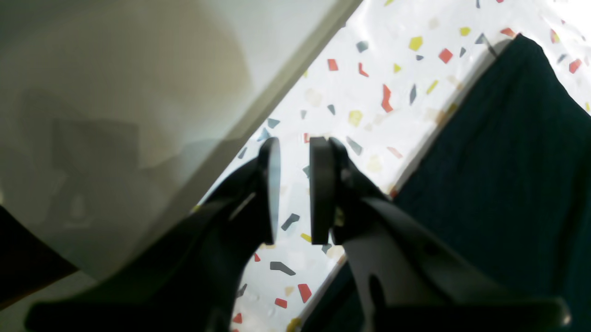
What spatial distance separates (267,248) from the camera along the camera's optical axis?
181mm

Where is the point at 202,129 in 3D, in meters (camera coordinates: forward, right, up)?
(0.172, -0.067, 0.027)

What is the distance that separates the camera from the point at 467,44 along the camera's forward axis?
0.622 ft

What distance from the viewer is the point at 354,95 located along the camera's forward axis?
0.590 ft

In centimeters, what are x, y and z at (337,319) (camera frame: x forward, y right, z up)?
(18.5, 2.8, -11.2)

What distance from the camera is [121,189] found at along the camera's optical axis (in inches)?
6.61

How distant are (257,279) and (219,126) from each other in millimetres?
112

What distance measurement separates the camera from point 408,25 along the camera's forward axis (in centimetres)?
18.2

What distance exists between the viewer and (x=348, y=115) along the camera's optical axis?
181mm

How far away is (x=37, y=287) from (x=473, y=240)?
0.32m

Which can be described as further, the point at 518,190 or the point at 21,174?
the point at 518,190

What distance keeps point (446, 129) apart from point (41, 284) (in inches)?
12.02

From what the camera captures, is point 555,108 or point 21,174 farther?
point 555,108

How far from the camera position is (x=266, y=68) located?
0.574 ft

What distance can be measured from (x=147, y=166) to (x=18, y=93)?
0.311 feet

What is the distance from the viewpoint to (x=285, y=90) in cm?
17.5

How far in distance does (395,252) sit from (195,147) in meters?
0.15

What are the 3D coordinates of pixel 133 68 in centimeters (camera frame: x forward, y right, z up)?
(16.6, -11.1, 6.7)

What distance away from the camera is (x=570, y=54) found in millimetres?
200

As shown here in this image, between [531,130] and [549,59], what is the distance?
0.194ft
